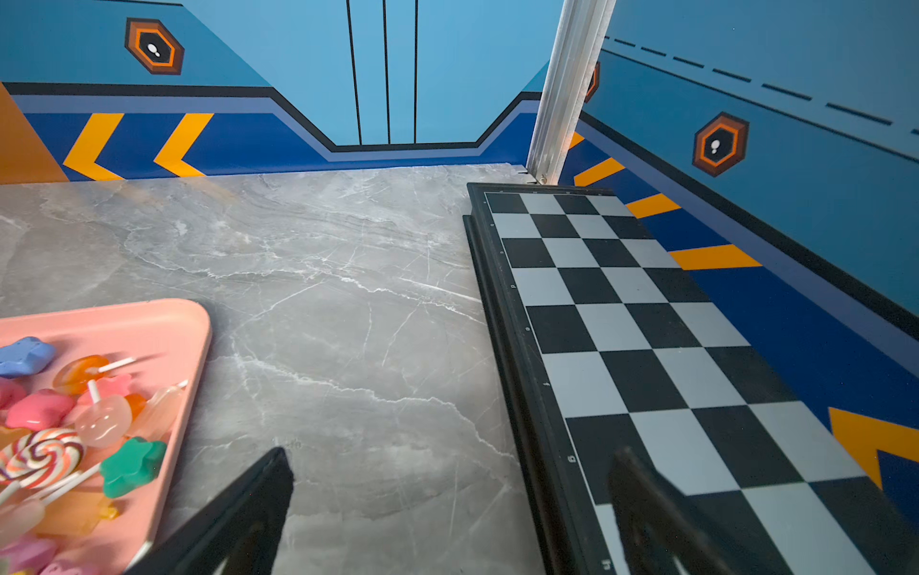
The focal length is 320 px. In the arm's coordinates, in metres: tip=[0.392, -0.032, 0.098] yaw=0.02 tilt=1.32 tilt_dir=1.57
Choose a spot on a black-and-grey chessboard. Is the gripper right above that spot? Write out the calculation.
Black-and-grey chessboard: pixel (646, 323)
Spot straight below the gripper: (437, 543)
Offset right in the picture ≈ 0.131 m
Offset up in the picture ≈ 0.105 m
Picture right, in the arm's axes = (cos(yaw), sin(yaw)) = (cos(0.02), sin(0.02)) = (1.000, 0.020)
Picture up, in the arm's axes = (-sin(yaw), cos(yaw)) = (-0.020, 1.000)
Move = offset right × picture right + offset up × picture up = 0.131 × (1.000, 0.020) + 0.105 × (-0.020, 1.000) = (0.129, 0.108) m
Target = tip + move = (0.392, -0.032) + (0.129, 0.108) = (0.521, 0.076) m
Length of the move = √(0.129² + 0.108²) = 0.168 m
Lined up (within 0.02 m)? 0.168 ≥ 0.02, so no
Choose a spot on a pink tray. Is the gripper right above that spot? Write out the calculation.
Pink tray: pixel (165, 323)
Spot straight below the gripper: (437, 543)
Offset right in the picture ≈ -0.189 m
Offset up in the picture ≈ 0.105 m
Picture right, in the arm's axes = (cos(yaw), sin(yaw)) = (cos(0.02), sin(0.02)) = (1.000, 0.020)
Picture up, in the arm's axes = (-sin(yaw), cos(yaw)) = (-0.020, 1.000)
Move = offset right × picture right + offset up × picture up = -0.189 × (1.000, 0.020) + 0.105 × (-0.020, 1.000) = (-0.191, 0.101) m
Target = tip + move = (0.392, -0.032) + (-0.191, 0.101) = (0.201, 0.069) m
Length of the move = √((-0.191)² + 0.101²) = 0.216 m
Lined up (within 0.02 m)? 0.216 ≥ 0.02, so no
